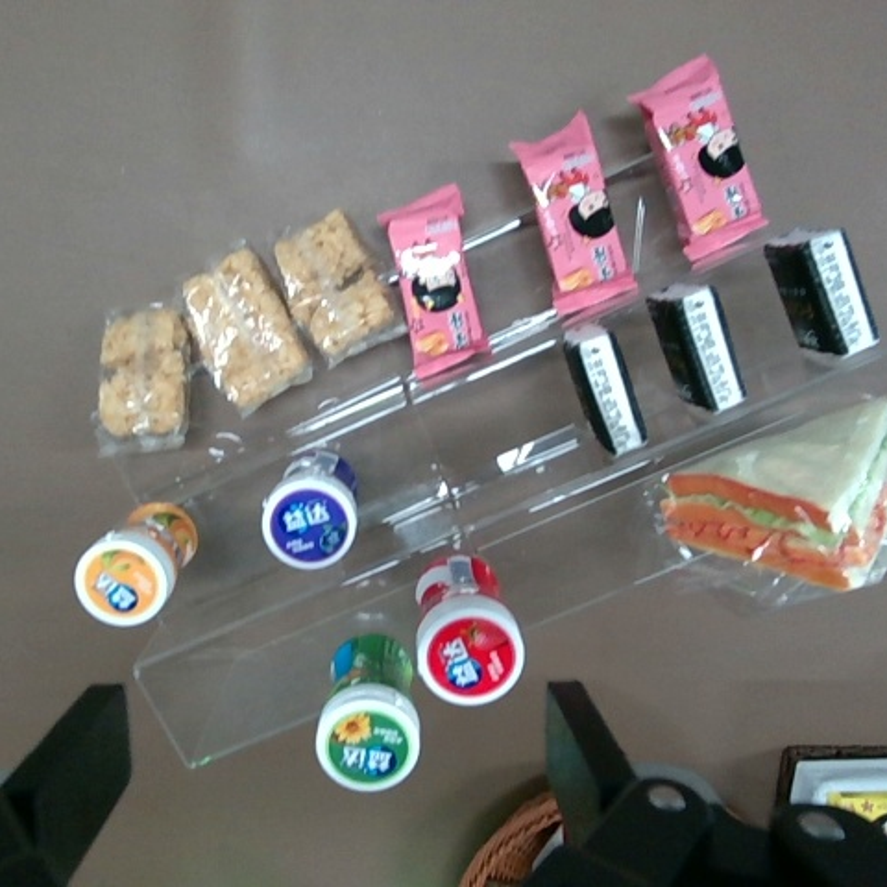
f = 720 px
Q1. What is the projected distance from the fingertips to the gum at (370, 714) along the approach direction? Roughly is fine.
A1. Roughly 0.20 m ahead of the tips.

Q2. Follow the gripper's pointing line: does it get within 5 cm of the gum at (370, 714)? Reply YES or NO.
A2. NO.

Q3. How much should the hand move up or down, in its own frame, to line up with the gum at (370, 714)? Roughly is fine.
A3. Shift 0.11 m down.

